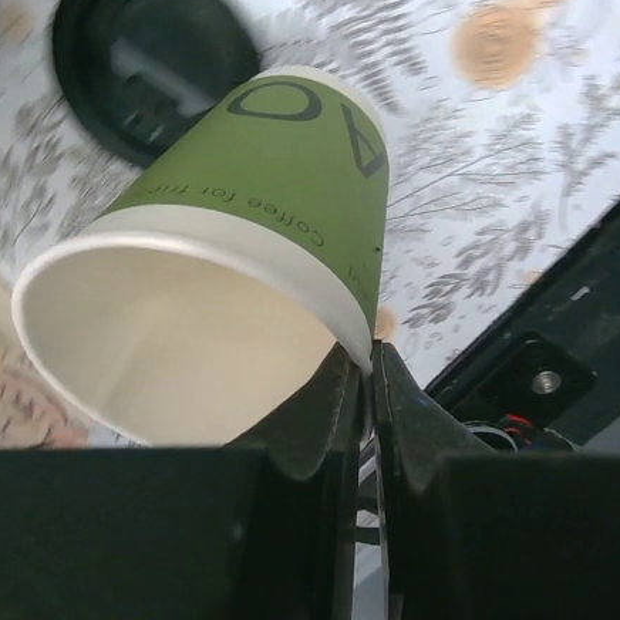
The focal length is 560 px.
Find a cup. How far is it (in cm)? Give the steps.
Pixel: (202, 299)
Edge pixels: (86, 412), (386, 159)
Span in pixels = √((386 − 86)² + (412 − 159)²) = 392 px
Actual span ≈ 11.1 cm
Depth = focal length × actual span / span in pixels = 560 × 11.1 / 392 = 15.9 cm
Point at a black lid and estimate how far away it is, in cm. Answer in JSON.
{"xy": [151, 47], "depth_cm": 25.2}
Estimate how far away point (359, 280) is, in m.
0.127
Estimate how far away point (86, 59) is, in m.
0.248
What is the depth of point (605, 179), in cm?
31.0
